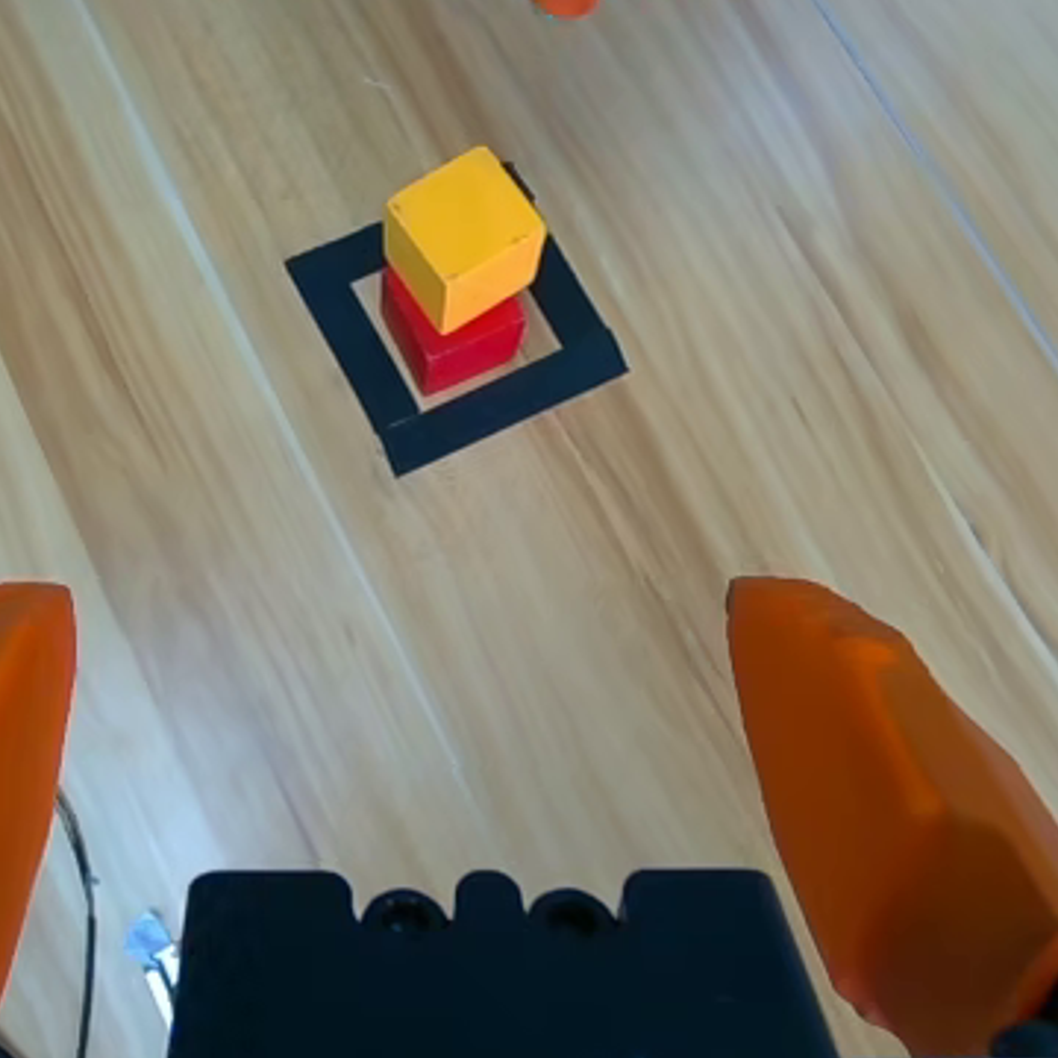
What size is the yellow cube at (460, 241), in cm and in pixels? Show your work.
True span ≈ 5.0 cm
Edge pixels: (403, 280), (528, 197)
Span in the image = sqrt((528 - 403)^2 + (280 - 197)^2) = 150 px
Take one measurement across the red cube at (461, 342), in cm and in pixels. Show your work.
True span ≈ 5.0 cm
Edge pixels: (390, 328), (517, 354)
Span in the image = sqrt((517 - 390)^2 + (354 - 328)^2) = 130 px
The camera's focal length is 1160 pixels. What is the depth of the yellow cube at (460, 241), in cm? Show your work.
Depth = focal length * true span / span in the image = 1160 * 5.0 / 150 = 38.7 cm
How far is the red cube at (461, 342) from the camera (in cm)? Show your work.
Depth = focal length * true span / span in the image = 1160 * 5.0 / 130 = 44.6 cm
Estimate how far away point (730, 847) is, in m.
0.417
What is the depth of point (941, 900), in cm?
10.3
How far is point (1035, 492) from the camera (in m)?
0.443
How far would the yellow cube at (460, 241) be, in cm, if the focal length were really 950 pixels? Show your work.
Depth = focal length * true span / span in the image = 950 * 5.0 / 150 = 31.7 cm
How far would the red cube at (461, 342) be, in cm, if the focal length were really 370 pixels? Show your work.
Depth = focal length * true span / span in the image = 370 * 5.0 / 130 = 14.2 cm
